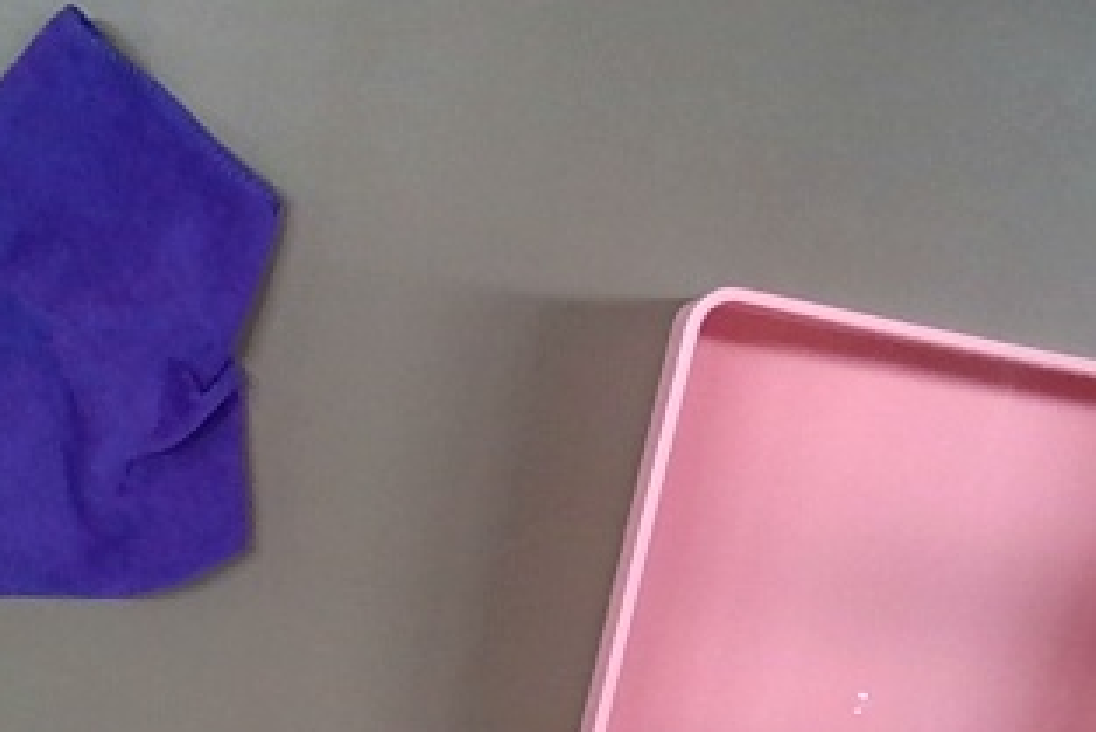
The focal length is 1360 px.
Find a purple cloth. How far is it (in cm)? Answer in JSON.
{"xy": [71, 446], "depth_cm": 54.8}
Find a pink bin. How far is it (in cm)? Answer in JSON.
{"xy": [975, 621], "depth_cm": 55.9}
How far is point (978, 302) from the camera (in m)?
0.529
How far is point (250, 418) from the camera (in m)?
0.556
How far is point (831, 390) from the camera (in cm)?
53.9
